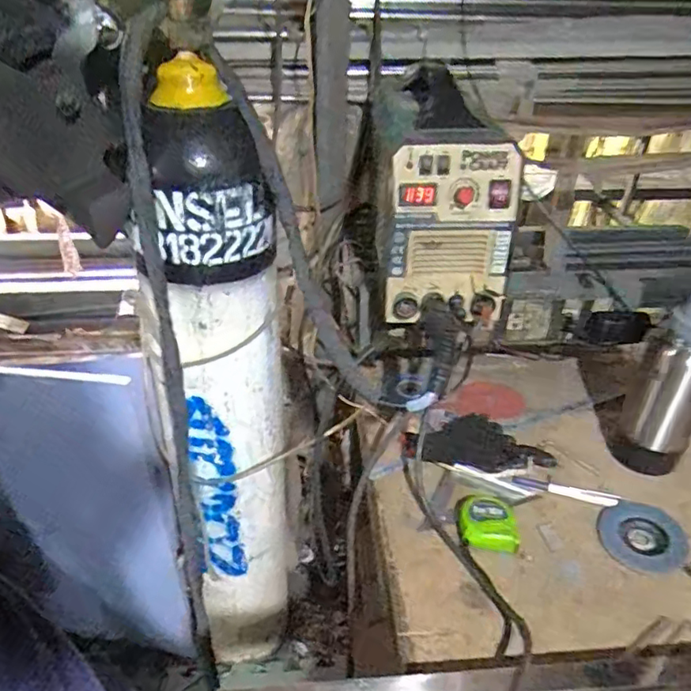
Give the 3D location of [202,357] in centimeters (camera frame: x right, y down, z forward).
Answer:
(-21.0, 1.8, 85.8)

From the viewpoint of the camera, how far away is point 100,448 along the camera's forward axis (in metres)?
1.117

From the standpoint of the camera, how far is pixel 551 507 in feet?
2.486

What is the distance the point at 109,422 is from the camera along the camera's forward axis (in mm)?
1091

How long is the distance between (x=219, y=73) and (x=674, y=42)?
81.1 centimetres

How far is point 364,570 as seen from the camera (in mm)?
1107

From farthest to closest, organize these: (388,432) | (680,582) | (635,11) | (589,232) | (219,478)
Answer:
1. (589,232)
2. (635,11)
3. (219,478)
4. (388,432)
5. (680,582)

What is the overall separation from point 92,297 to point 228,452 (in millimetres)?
656

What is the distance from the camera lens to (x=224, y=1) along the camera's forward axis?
3.176 ft

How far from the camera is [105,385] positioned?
1049mm

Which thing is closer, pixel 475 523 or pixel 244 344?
pixel 475 523

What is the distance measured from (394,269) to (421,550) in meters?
0.341

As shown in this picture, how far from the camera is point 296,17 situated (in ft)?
2.920

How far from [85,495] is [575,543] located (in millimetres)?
914

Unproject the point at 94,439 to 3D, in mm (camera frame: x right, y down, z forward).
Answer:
(-477, 180, 1111)

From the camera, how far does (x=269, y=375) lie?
957 millimetres

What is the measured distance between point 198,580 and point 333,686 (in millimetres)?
725

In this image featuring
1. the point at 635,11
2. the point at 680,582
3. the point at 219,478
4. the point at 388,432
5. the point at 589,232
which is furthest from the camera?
the point at 589,232

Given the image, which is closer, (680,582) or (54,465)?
(680,582)

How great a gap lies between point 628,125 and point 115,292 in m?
1.183

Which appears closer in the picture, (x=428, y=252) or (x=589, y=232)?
(x=428, y=252)

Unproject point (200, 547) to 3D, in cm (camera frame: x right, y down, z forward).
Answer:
(-28.3, 39.4, 113.9)

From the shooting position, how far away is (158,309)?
0.797 meters
